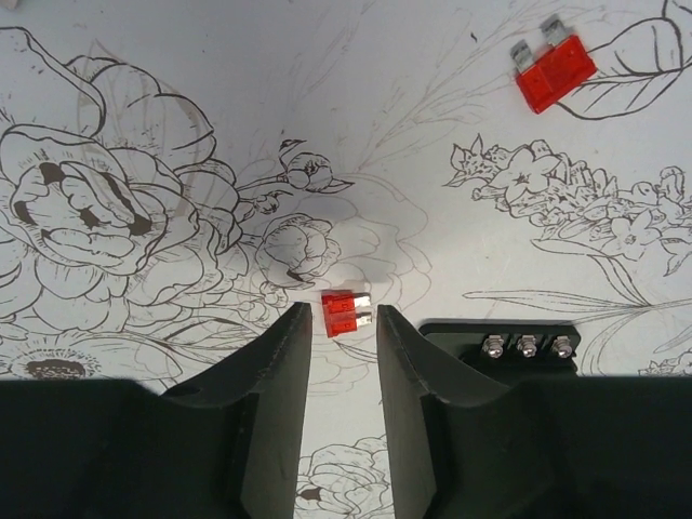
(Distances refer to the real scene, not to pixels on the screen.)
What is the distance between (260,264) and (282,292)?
0.015 metres

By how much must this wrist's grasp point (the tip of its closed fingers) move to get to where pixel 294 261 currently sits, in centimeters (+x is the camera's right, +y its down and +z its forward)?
(-1.2, -1.8, 0.4)

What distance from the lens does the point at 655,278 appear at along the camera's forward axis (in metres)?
0.169

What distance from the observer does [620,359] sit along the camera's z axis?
19.7 cm

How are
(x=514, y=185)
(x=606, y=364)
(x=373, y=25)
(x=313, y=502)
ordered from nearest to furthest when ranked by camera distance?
(x=373, y=25), (x=514, y=185), (x=606, y=364), (x=313, y=502)

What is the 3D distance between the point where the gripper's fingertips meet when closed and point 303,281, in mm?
17

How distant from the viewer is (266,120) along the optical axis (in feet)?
0.407

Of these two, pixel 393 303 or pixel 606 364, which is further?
pixel 606 364

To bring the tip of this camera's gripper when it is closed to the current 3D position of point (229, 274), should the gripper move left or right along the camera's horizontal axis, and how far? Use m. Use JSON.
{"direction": "left", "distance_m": 0.036}

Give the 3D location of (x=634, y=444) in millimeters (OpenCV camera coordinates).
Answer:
(21, 14, 31)

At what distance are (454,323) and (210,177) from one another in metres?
0.111

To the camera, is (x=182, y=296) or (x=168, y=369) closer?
(x=182, y=296)

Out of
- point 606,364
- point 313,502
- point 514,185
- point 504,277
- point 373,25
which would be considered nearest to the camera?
point 373,25

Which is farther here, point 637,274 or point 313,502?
point 313,502

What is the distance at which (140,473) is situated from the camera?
3.7 cm

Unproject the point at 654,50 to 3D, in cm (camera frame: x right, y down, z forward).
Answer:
(8.8, -6.0, 12.0)

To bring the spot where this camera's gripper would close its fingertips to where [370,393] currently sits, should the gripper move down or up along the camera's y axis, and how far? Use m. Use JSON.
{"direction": "down", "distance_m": 0.044}

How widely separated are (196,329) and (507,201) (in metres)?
0.127

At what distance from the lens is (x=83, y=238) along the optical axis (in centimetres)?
14.2

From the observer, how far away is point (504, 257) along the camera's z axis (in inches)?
6.23

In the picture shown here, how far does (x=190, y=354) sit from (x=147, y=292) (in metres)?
0.035

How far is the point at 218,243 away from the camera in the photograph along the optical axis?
5.79 inches

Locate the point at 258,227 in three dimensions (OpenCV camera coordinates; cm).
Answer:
(-3.0, -1.1, 14.4)

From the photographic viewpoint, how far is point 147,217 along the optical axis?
14.0 cm

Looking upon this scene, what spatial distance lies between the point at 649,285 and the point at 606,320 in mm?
22

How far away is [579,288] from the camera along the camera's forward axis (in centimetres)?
16.9
